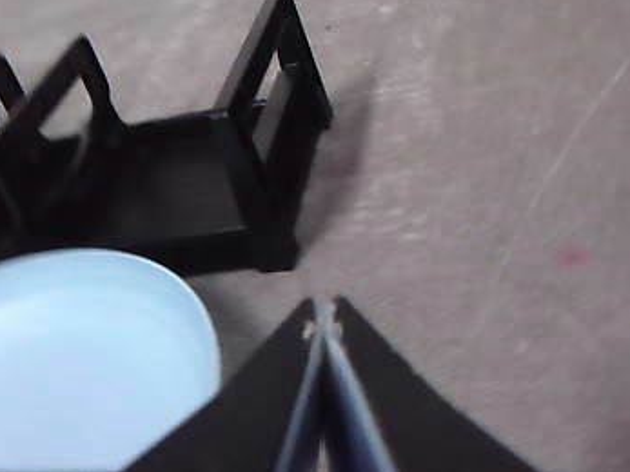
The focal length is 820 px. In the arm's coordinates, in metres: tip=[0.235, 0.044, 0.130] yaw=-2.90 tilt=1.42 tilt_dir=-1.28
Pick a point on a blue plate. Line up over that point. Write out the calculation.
Blue plate: at (46, 363)
Spot straight below the gripper: below the picture
Gap right in the picture: about -0.156 m
Gap up in the picture: about 0.161 m
Picture right, in the arm's axes = (cos(yaw), sin(yaw)) = (cos(-2.90), sin(-2.90)) = (-0.971, -0.239)
Picture up, in the arm's axes = (-sin(yaw), cos(yaw)) = (0.239, -0.971)
Move = gap right * picture right + gap up * picture up = -0.156 * (-0.971, -0.239) + 0.161 * (0.239, -0.971) = (0.190, -0.119) m
Goal = tip + move = (0.235, 0.044) + (0.190, -0.119) = (0.425, -0.075) m
Length of the move = sqrt(0.190^2 + (-0.119)^2) = 0.224 m
Lined up before the move (within 0.02 m)? 0.224 >= 0.02, so no
